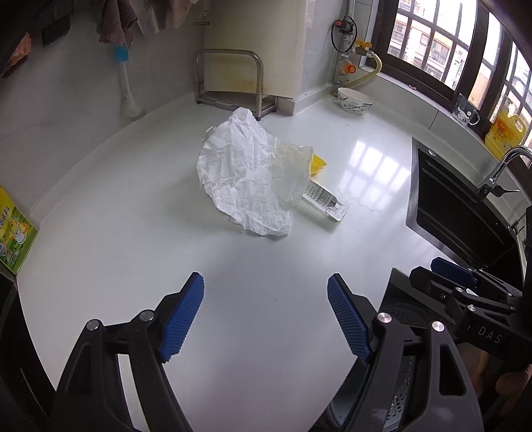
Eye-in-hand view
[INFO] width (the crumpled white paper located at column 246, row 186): 15.2cm
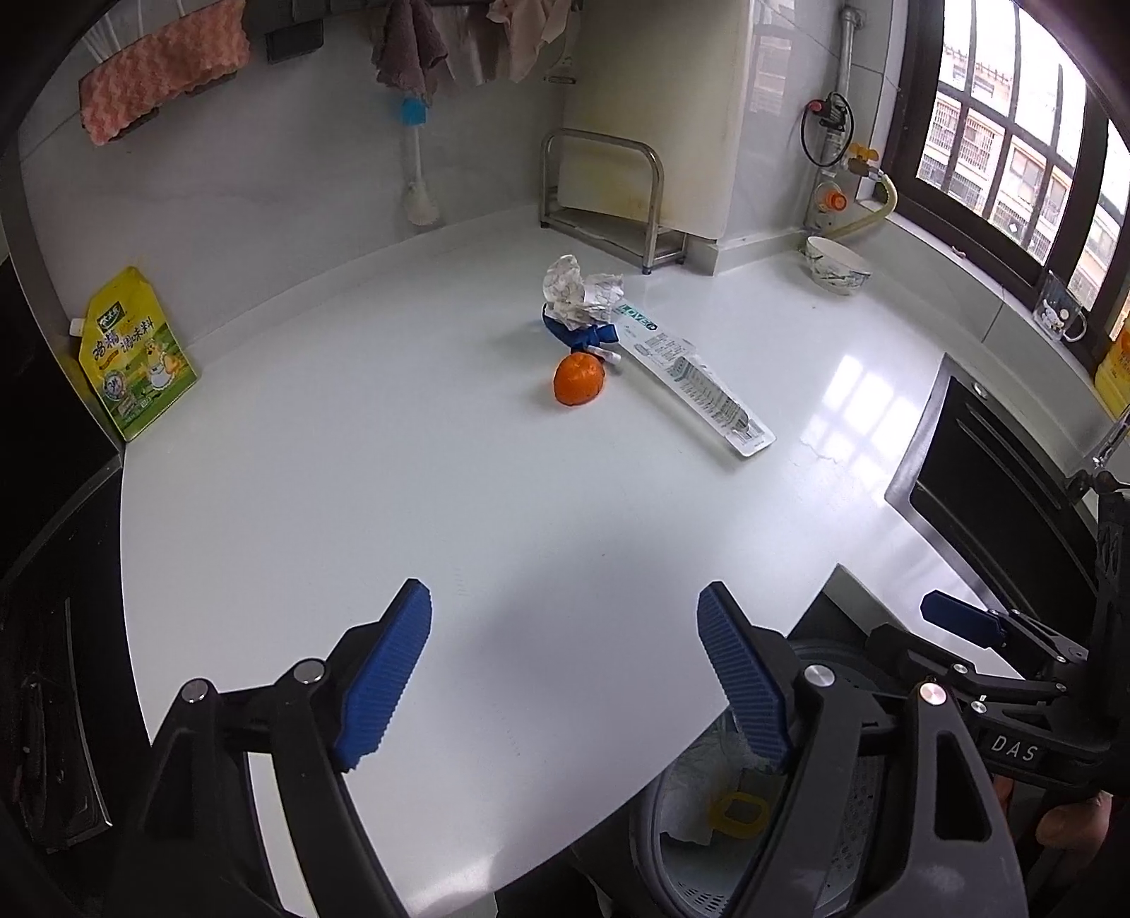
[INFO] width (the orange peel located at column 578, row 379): 4.0cm
